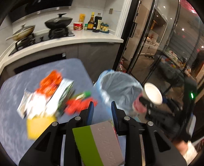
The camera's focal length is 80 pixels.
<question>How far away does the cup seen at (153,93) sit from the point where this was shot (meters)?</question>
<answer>Approximately 0.180 meters</answer>
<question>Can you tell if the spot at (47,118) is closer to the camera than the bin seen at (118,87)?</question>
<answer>Yes</answer>
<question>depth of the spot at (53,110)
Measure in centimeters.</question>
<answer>Approximately 18.5 centimeters</answer>
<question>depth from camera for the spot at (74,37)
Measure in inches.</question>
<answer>Approximately 23.4 inches</answer>
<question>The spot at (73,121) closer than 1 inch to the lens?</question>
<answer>No</answer>
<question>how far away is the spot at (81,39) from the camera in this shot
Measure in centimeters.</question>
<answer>Approximately 58.4 centimeters</answer>
